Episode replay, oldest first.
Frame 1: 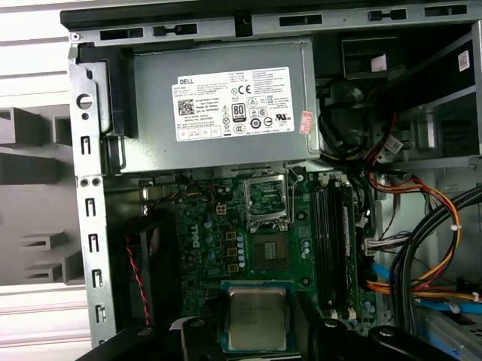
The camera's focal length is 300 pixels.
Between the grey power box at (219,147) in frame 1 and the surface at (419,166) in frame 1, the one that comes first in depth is the grey power box at (219,147) in frame 1.
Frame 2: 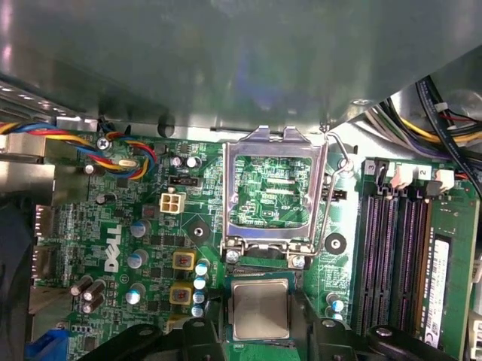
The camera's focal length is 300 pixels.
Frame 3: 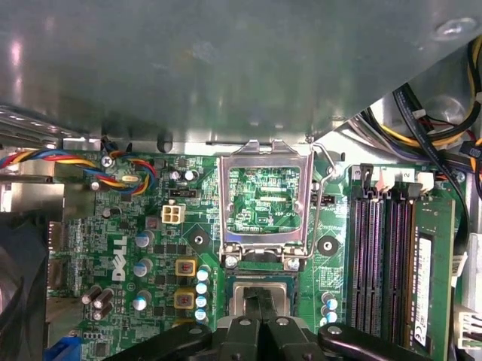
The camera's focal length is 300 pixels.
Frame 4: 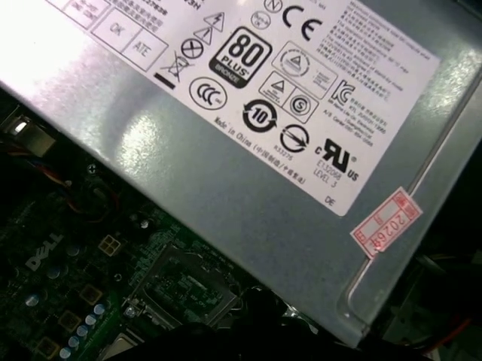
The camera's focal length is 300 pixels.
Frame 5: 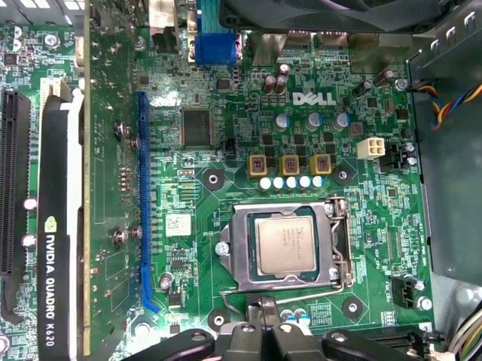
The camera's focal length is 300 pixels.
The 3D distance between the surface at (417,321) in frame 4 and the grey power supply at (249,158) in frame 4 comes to 0.211 m.
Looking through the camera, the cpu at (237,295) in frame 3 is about 0.164 m away.
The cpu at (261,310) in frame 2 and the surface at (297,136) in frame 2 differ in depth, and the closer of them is the surface at (297,136) in frame 2.
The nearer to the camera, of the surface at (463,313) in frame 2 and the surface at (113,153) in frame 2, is the surface at (463,313) in frame 2.
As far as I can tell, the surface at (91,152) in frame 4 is 0.056 m from the camera.
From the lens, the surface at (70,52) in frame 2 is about 0.074 m away.
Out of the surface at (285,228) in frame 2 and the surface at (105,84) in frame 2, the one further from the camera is the surface at (285,228) in frame 2.
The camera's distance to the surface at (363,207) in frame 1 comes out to 0.328 m.
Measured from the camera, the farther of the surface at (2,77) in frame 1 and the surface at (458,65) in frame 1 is the surface at (2,77) in frame 1.
